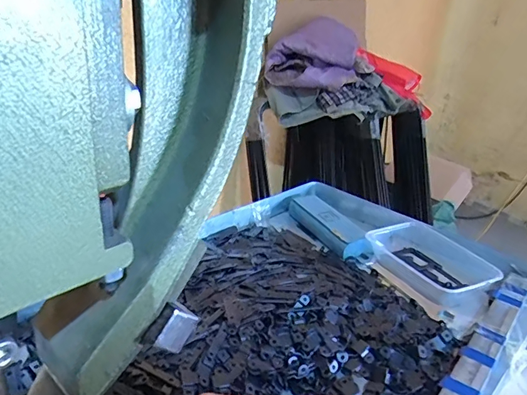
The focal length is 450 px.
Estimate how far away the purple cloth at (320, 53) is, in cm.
148.2
